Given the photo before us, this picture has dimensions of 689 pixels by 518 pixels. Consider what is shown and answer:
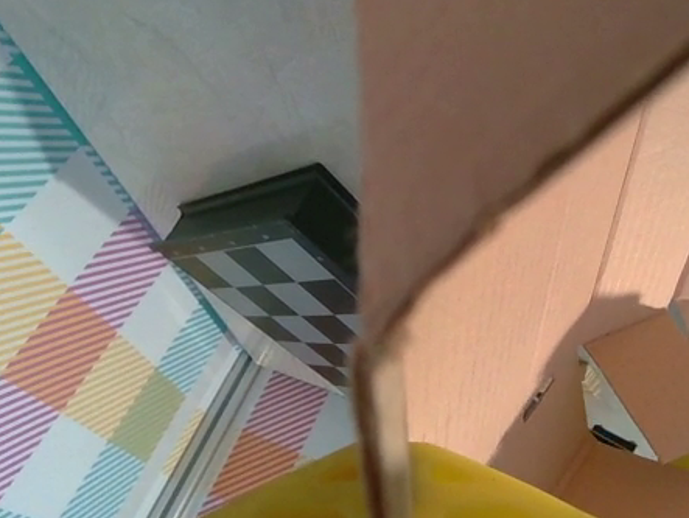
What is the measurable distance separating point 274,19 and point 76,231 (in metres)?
0.331

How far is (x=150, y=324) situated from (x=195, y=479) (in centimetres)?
24.4

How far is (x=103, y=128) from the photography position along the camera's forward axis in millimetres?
441

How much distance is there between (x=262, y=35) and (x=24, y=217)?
292 millimetres

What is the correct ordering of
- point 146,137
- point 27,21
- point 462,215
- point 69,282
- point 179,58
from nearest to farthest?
point 462,215 → point 179,58 → point 27,21 → point 146,137 → point 69,282

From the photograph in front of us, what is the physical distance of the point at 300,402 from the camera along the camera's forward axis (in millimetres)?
830

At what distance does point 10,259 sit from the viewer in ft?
1.585

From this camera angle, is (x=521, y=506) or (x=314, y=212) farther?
(x=314, y=212)

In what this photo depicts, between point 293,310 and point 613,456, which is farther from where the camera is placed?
point 293,310

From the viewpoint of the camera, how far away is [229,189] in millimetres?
436

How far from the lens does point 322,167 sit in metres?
0.361

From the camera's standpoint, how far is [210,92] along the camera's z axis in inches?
13.75

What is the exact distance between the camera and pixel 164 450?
74.5cm

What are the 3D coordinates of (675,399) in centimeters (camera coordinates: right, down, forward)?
(11.2, 4.7, 20.0)

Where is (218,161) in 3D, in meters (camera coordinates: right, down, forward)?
(-0.083, -0.065, 0.409)

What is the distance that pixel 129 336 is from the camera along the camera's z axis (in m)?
0.634

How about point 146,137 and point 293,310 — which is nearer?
point 146,137

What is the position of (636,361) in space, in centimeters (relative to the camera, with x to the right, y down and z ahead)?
(10.2, 3.6, 20.8)

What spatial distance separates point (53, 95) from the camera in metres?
0.471

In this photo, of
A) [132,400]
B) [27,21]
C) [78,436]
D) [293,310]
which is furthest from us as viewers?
[132,400]

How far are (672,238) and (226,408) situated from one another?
28.07 inches

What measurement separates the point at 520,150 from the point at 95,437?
0.657 m

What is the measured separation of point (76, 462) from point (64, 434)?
44 mm
